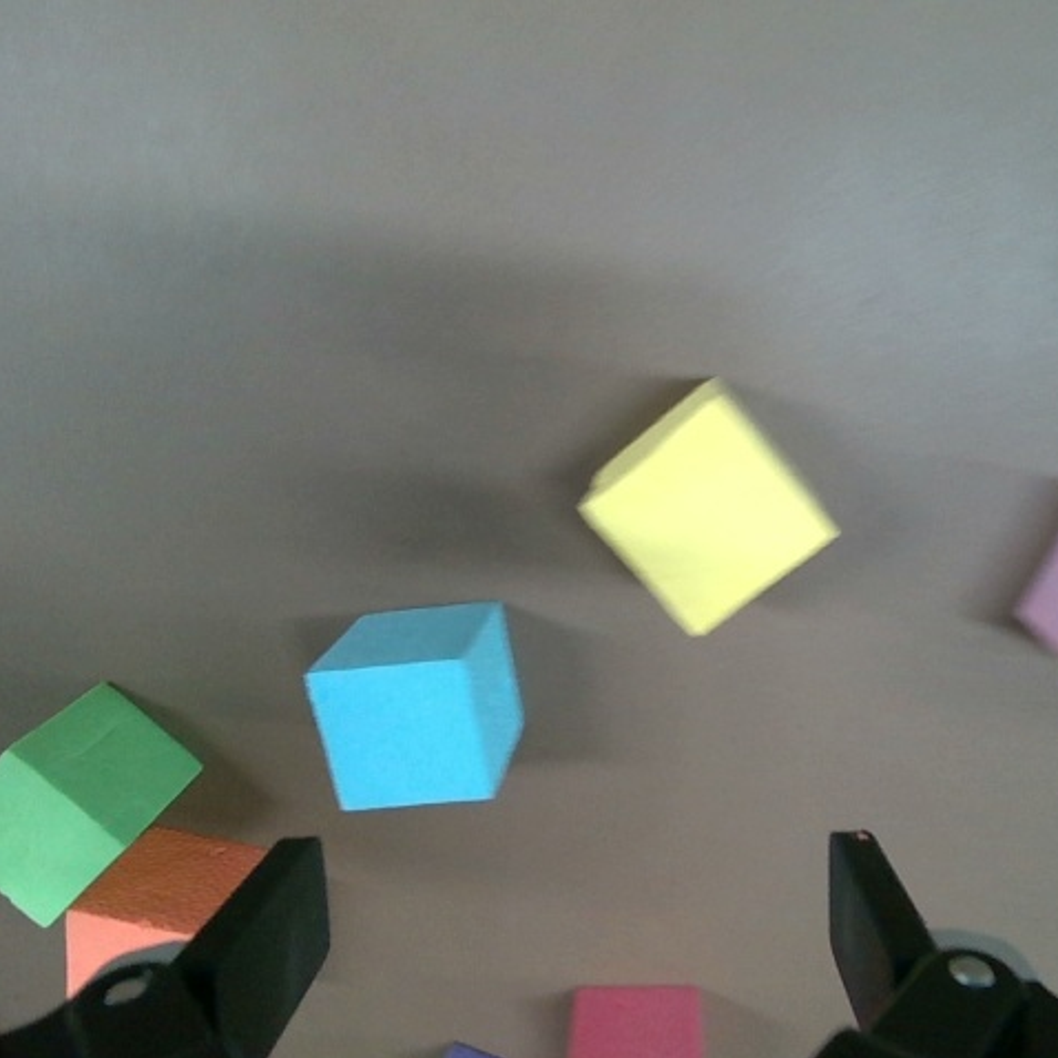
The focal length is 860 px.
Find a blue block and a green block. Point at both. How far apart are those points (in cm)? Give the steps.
Blue block: at (417, 704), depth ≈ 31.2 cm
Green block: at (63, 804), depth ≈ 33.7 cm
Offset across the image ≈ 15.4 cm
Depth offset = 33.7 - 31.2 = 2.5 cm
Total distance = √(offset across the image² + depth offset²) = √(15.4² + 2.5²) = 15.6 cm
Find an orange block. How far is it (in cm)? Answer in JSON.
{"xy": [175, 877], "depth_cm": 38.2}
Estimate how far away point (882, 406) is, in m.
0.327
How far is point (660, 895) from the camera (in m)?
0.397
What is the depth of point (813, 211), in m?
0.308
